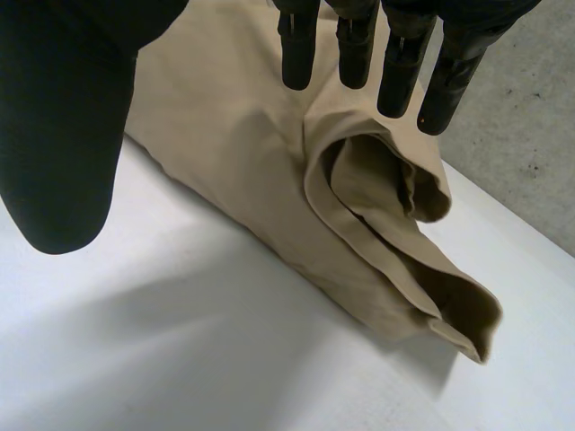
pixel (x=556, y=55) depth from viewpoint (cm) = 54
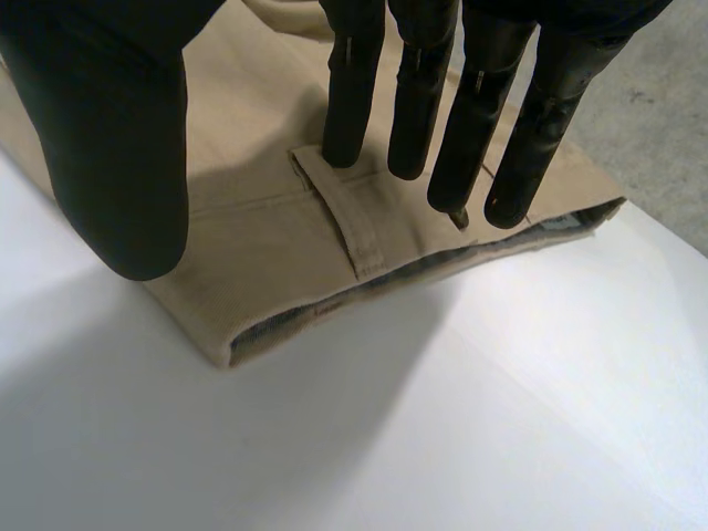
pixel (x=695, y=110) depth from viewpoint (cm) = 54
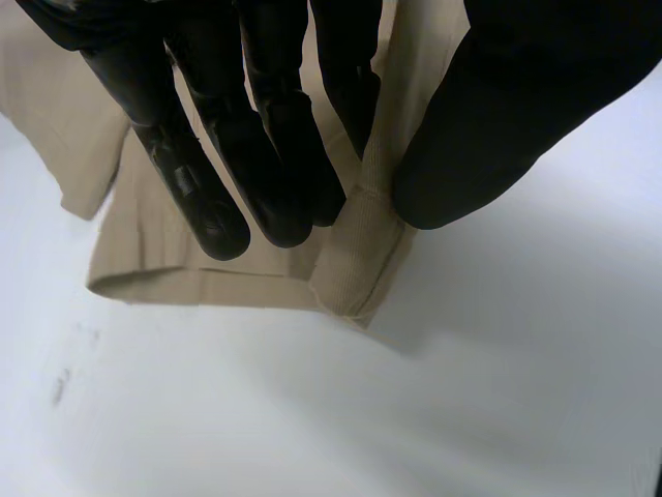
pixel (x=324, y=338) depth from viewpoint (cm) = 22
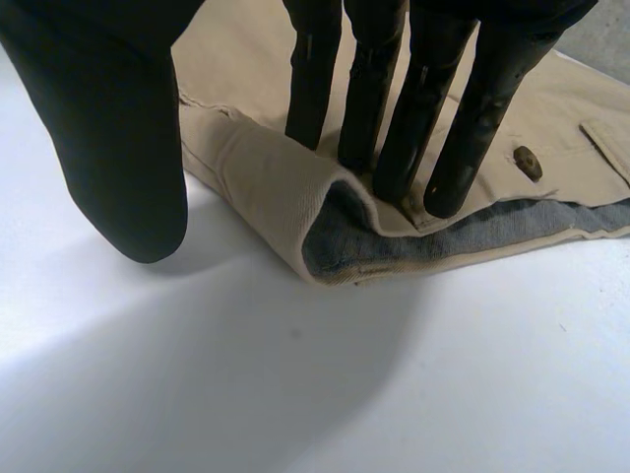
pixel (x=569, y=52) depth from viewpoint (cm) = 62
